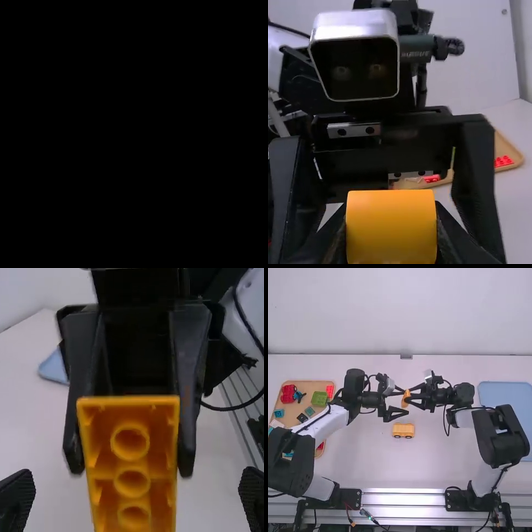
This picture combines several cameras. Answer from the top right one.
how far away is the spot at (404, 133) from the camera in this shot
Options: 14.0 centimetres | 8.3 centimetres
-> 14.0 centimetres
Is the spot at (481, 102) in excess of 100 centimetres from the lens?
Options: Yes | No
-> No
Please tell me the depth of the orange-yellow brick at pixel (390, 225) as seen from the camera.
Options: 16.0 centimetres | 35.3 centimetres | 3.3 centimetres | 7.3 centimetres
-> 7.3 centimetres
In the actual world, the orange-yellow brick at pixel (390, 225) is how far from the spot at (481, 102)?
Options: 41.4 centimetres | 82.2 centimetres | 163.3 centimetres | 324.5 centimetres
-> 82.2 centimetres
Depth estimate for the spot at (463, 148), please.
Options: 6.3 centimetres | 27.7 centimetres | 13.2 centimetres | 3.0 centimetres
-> 13.2 centimetres
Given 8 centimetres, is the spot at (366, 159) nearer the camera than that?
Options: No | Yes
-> No
